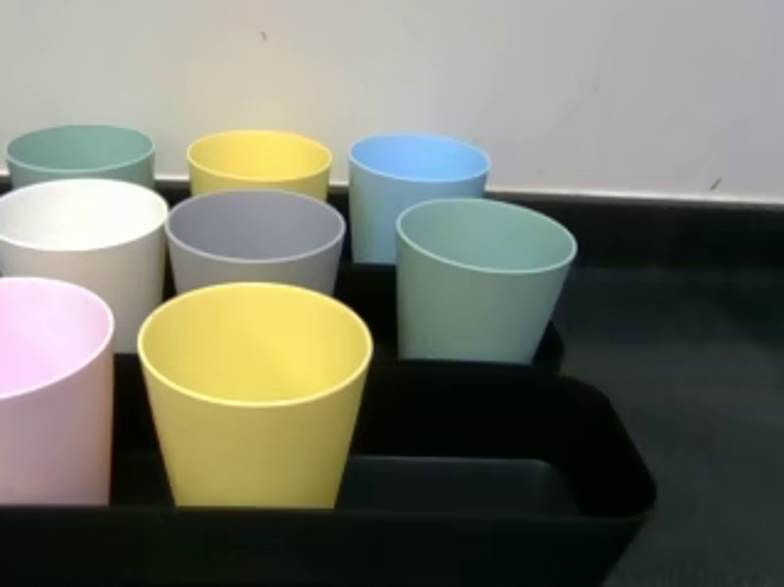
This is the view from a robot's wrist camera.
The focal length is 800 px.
**Length of the straight line joining the green cup at pixel [490, 241] and the black tray at pixel [500, 489]? In m, please. Tell me briefly.**
Roughly 0.112m.

**The blue cup at pixel [428, 158] or the black tray at pixel [500, 489], farther from camera? Tell me briefly.**
The blue cup sits farther back.

**How wide must the gripper open to fit around the green cup at pixel [490, 241]? In m, please. Tell me briefly.**
I'd say 0.067m.

**Looking at the stored yellow cup at pixel [254, 349], how wide is it? In m, please. Tell me briefly.**
Best guess: 0.066m.

